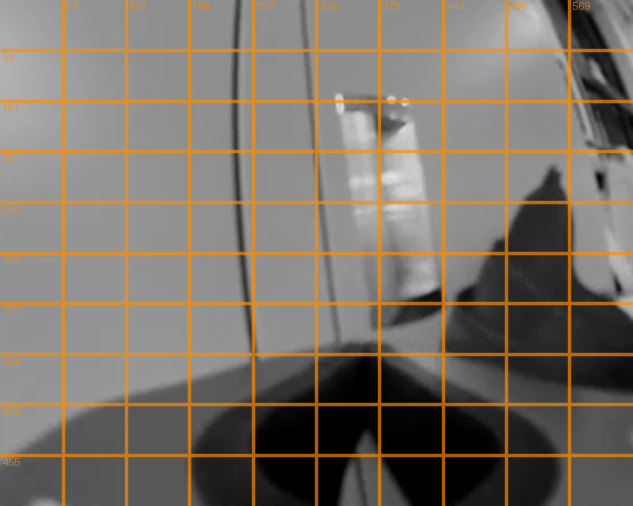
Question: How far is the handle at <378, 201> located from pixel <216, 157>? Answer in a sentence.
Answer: Taking depth into account, the handle at <378, 201> and pixel <216, 157> are 6.9cm apart.

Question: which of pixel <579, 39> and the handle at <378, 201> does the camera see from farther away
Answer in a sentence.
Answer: Between pixel <579, 39> and the handle at <378, 201>, the one lying at greater depth is pixel <579, 39>.

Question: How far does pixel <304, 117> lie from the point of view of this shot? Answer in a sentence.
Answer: In this image, the depth of pixel <304, 117> is roughly 11.8cm.

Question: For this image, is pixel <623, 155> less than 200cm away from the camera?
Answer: yep

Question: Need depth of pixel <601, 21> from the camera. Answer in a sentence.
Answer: Pixel <601, 21> lies at roughly 252.4cm from the camera.

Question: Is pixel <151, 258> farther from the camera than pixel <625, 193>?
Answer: nope

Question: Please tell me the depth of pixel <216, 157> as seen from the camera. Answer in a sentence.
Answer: The distance from the camera to pixel <216, 157> is 10.6cm.

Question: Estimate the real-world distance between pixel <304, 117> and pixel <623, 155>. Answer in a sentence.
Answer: The straight-line distance between pixel <304, 117> and pixel <623, 155> is 153.2cm.

